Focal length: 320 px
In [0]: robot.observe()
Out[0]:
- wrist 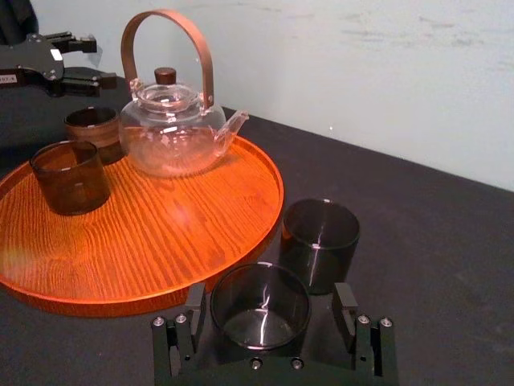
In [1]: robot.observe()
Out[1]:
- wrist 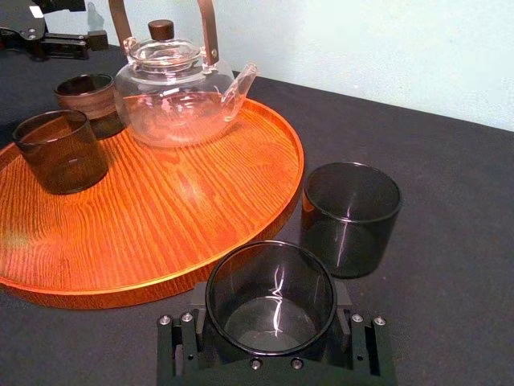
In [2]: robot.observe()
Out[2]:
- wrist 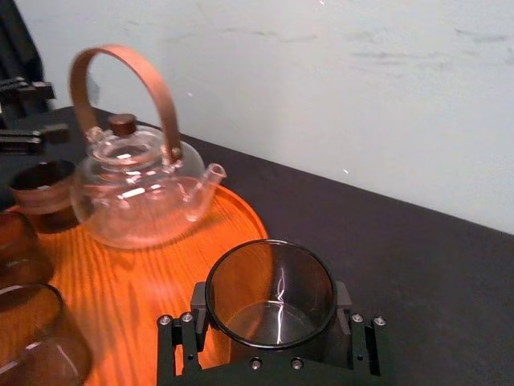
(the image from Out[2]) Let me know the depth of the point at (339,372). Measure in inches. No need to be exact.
About 5 inches

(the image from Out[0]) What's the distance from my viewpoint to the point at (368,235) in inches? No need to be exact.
About 14 inches

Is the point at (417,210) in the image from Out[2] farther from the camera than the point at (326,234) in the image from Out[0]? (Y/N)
Y

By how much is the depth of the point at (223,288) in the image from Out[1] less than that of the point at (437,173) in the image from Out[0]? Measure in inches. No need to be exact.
11 inches

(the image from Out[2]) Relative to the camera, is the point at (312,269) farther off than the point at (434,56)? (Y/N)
N

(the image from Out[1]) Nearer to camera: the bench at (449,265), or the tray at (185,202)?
The bench

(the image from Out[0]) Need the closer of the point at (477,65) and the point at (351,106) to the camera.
The point at (477,65)

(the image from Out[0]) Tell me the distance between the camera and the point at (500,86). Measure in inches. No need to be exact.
About 15 inches

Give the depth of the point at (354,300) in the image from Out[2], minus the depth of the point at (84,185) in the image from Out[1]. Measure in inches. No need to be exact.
-2 inches

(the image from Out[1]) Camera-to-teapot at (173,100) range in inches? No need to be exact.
About 13 inches

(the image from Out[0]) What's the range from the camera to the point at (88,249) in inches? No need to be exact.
About 12 inches

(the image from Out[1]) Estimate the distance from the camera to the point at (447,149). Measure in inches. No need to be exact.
About 14 inches

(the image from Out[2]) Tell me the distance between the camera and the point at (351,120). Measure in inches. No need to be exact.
About 15 inches

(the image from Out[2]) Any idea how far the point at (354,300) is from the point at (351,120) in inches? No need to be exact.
About 9 inches

